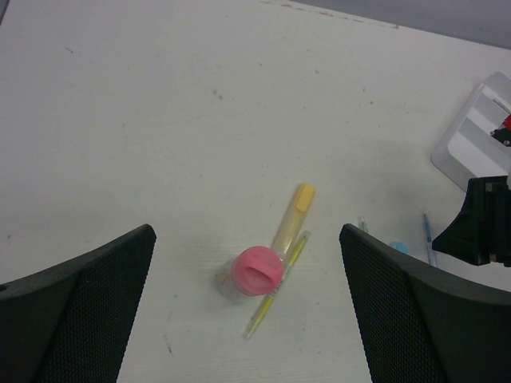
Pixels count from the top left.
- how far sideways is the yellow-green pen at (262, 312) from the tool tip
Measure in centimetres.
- Right by 1.1 cm
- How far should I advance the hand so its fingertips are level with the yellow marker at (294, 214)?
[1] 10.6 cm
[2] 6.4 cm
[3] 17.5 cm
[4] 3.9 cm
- [3] 17.5 cm
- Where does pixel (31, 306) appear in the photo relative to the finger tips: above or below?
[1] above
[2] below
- [2] below
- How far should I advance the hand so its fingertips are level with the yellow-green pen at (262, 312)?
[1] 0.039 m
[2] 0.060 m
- [2] 0.060 m
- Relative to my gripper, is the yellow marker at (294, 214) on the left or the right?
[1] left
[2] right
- [2] right
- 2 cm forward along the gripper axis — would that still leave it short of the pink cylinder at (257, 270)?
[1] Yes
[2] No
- [1] Yes
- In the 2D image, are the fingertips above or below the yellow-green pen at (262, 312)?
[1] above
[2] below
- [1] above
